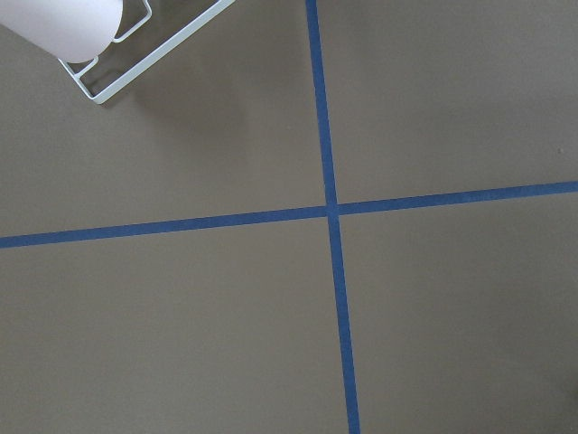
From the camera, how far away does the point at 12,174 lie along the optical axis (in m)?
0.391

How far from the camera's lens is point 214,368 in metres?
0.375

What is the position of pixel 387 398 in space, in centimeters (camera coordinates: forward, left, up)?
(36.7, -8.6, -15.6)

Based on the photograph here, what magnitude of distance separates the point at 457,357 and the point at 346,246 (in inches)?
5.36

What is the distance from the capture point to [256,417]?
37.1 centimetres

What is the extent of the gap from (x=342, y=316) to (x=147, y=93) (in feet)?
0.887

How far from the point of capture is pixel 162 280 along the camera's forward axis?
0.380 metres

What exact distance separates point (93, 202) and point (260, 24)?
0.224 meters

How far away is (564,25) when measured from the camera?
0.377m

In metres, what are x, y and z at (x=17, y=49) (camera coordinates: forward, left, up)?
(0.396, 0.258, 0.161)

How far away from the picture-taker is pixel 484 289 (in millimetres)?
368

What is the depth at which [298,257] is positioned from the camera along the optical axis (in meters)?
0.376

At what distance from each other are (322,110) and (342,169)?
2.23 inches

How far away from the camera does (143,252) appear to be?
1.254 ft

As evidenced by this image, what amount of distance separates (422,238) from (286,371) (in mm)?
168

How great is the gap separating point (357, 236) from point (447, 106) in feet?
0.468

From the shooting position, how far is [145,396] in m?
0.376

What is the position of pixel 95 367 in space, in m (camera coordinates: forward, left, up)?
(0.379, 0.176, -0.134)
